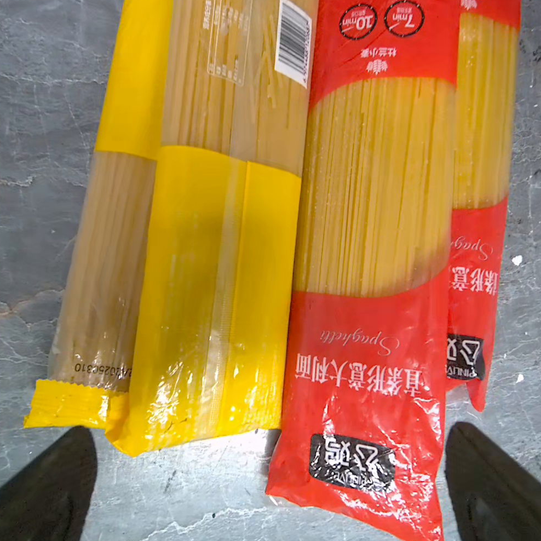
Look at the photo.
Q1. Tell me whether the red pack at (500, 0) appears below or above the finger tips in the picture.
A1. above

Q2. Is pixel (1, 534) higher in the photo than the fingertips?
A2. no

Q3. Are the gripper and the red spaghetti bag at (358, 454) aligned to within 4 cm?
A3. no

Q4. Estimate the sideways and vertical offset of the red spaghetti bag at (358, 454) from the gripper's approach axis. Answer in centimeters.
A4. 4.2 right / 7.5 down

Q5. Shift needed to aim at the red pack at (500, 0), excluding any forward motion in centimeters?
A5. 13.9 right / 11.2 up

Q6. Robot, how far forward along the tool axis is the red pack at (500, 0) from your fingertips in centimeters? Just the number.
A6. 20.0

